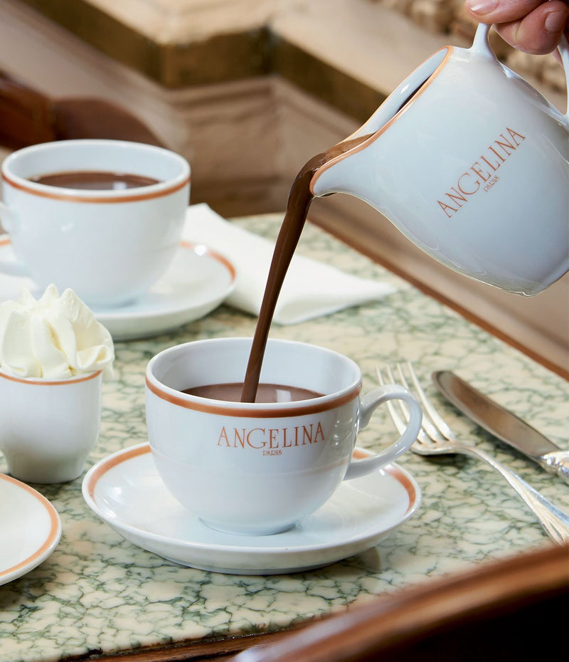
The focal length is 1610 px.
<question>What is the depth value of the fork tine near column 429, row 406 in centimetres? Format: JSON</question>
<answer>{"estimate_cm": 80.5}</answer>
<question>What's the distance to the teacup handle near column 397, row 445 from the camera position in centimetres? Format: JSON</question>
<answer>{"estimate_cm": 68.9}</answer>
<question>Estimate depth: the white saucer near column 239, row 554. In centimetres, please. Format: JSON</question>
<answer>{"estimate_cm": 63.6}</answer>
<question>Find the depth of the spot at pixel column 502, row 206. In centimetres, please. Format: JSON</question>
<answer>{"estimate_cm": 65.7}</answer>
